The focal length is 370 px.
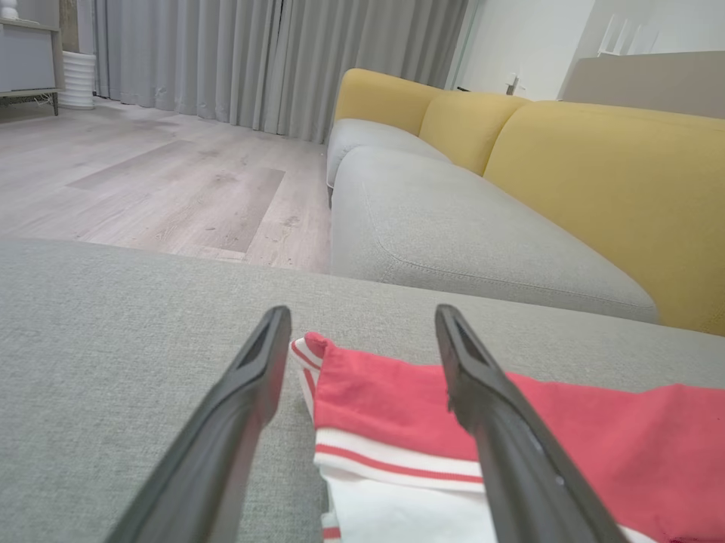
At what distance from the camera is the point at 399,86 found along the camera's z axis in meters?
2.56

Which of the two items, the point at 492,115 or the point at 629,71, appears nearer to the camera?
the point at 629,71

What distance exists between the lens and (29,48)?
1922 mm

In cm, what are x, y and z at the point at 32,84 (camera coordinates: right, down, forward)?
(-184.6, -104.9, 199.6)

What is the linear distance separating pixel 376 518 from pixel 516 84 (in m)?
2.41

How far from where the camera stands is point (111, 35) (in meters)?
2.99

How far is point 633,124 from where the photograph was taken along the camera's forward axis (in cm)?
89.6

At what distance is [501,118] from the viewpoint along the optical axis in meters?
1.57

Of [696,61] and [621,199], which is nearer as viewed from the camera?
[621,199]

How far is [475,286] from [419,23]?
3364 mm

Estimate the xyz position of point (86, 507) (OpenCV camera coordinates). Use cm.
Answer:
(-10.9, 9.4, 13.6)

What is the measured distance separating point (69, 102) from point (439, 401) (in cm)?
331.7

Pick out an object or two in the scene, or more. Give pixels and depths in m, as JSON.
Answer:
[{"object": "yellow backrest", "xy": [670, 196], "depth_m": 0.735}, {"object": "pale wooden floor", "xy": [66, 173], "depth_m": 1.451}]

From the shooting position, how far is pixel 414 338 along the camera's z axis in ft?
0.95

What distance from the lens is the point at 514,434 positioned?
0.07 meters

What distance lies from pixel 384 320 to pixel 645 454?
191 mm

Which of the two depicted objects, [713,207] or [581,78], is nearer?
[713,207]

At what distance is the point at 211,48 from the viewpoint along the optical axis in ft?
10.23
